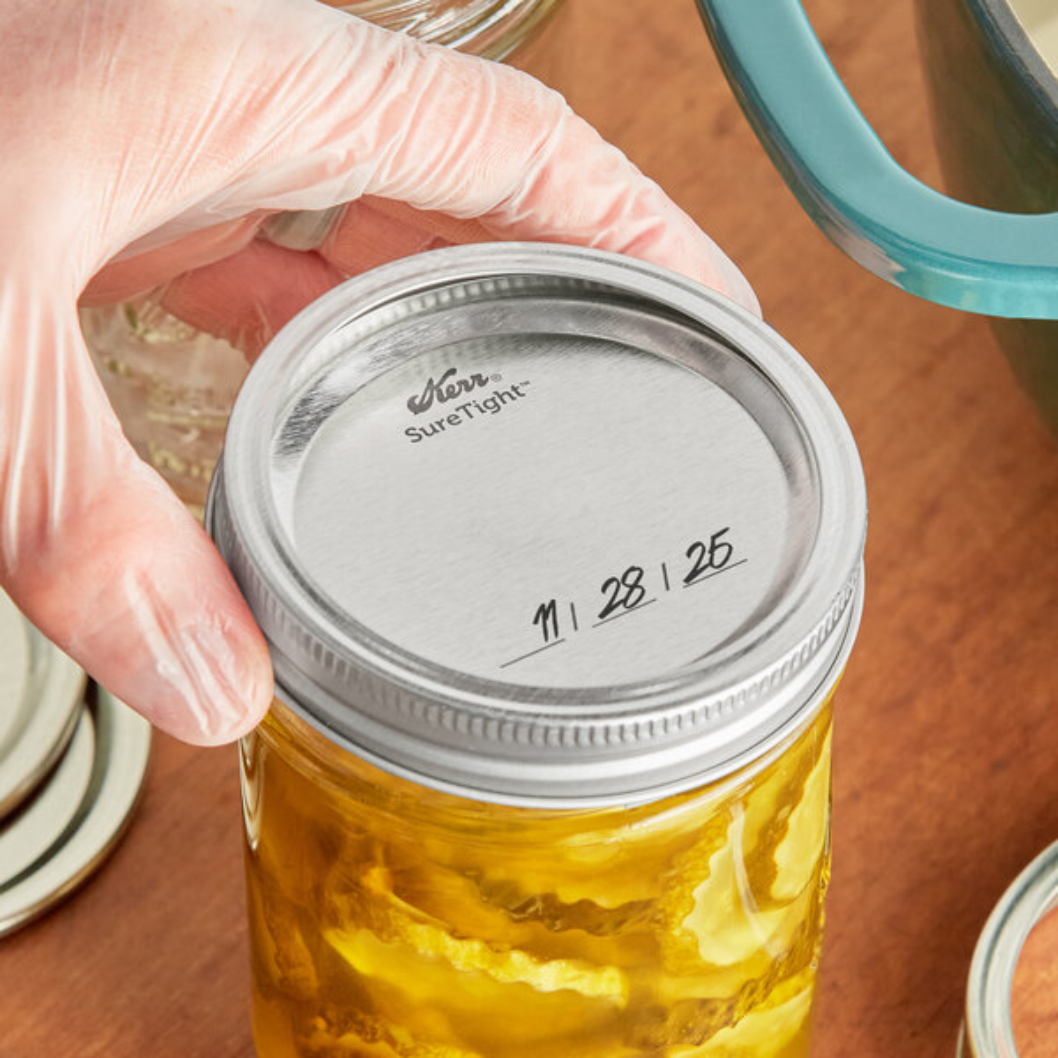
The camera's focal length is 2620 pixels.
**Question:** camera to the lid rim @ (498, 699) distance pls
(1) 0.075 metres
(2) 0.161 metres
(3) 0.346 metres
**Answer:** 3

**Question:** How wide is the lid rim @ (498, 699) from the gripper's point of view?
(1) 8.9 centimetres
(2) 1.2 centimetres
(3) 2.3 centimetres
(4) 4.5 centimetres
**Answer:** 1

